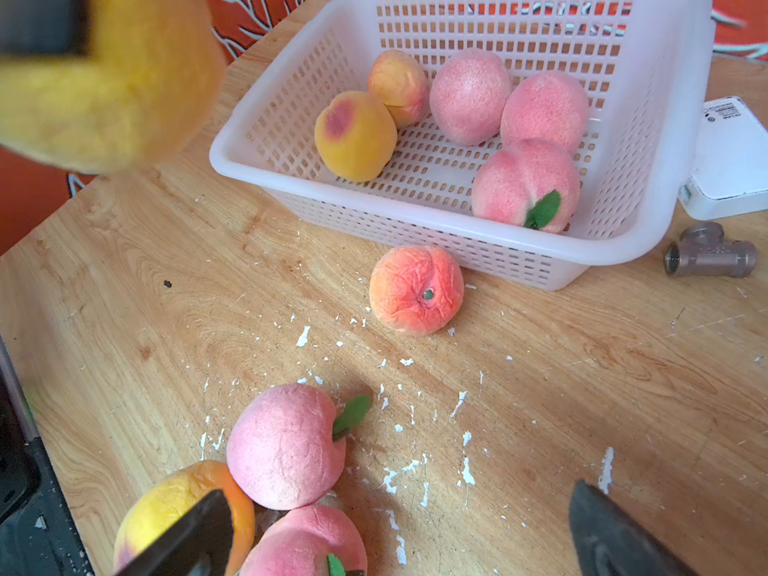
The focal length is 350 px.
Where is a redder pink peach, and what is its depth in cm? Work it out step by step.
Pixel: (417, 281)
Endpoints: (369, 291), (463, 291)
Span in pixels = 463 - 369 = 94 px
Real span: about 7.0 cm
Depth = focal length * real span / span in pixels = 350 * 7.0 / 94 = 26.1 cm
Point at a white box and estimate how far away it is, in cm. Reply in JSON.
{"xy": [744, 175], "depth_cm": 27.6}
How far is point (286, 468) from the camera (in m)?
0.205
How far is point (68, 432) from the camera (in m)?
0.336
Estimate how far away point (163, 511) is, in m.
0.202
